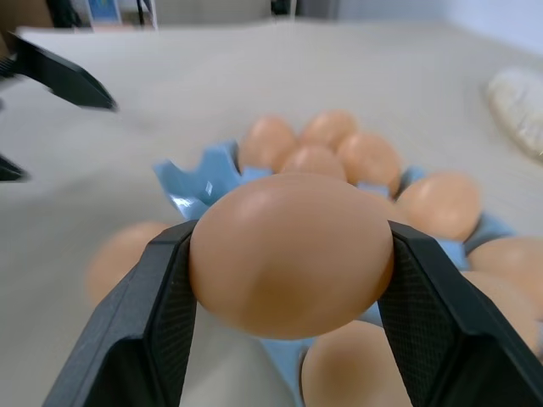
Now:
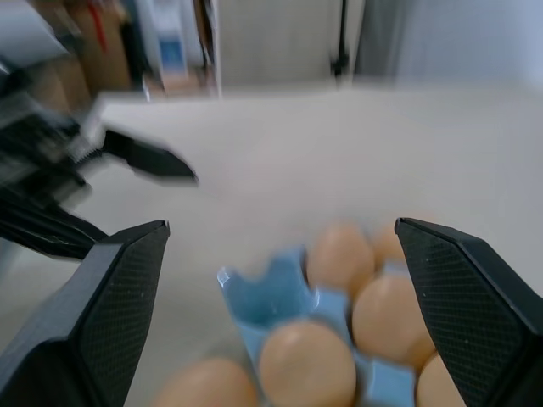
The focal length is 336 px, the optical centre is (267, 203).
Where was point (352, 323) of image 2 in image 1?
hidden
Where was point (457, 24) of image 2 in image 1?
out of view
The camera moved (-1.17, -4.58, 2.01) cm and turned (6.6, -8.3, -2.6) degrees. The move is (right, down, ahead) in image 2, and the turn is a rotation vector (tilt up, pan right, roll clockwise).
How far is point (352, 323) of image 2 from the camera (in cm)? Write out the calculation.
Match in image 1: hidden, so can't triangulate
Depth ≈ 17.5 cm
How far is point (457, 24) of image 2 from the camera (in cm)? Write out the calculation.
Match in image 1: out of view, so can't triangulate
Depth ≈ 79.8 cm
